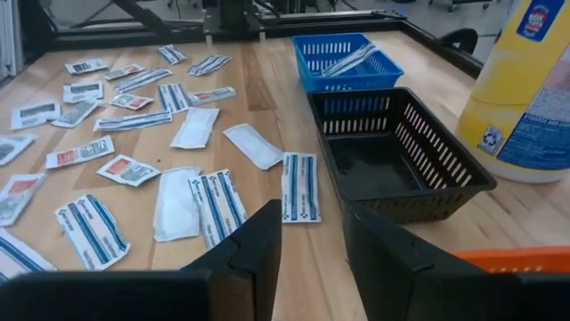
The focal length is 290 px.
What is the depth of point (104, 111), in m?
0.38
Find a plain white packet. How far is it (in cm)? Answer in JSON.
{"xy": [176, 212], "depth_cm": 24.7}
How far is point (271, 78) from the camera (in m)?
0.45
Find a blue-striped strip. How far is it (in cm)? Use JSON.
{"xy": [85, 227], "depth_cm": 23.6}
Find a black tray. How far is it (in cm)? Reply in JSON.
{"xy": [406, 172], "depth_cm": 28.6}
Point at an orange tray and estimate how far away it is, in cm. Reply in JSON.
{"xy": [547, 259], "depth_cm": 15.5}
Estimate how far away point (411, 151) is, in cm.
29.1
